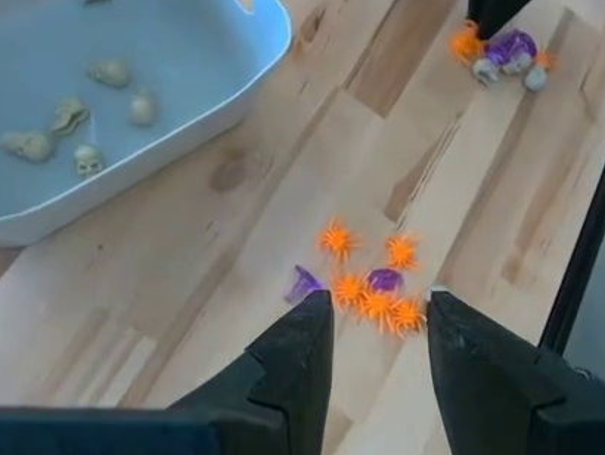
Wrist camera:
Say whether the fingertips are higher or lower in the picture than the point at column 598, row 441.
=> In the picture, the fingertips appear higher than the point at column 598, row 441.
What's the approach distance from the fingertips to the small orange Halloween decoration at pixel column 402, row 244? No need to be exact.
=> The approach depth from the fingertips to the small orange Halloween decoration at pixel column 402, row 244 is about 0.21 m.
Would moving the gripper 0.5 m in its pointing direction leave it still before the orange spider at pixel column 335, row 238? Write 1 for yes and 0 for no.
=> 0
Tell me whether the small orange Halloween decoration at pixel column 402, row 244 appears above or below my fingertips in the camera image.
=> In the camera image, the small orange Halloween decoration at pixel column 402, row 244 is above the fingertips.
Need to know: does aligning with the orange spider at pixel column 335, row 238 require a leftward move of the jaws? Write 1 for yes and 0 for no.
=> 1
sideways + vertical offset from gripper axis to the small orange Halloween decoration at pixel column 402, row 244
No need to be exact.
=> To line the gripper up with the small orange Halloween decoration at pixel column 402, row 244 in its own frame, it should move 0.03 m to the right and 0.07 m down.
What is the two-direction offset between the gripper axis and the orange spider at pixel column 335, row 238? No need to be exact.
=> To line the gripper up with the orange spider at pixel column 335, row 238 in its own frame, it should move 0.01 m to the left and 0.06 m down.
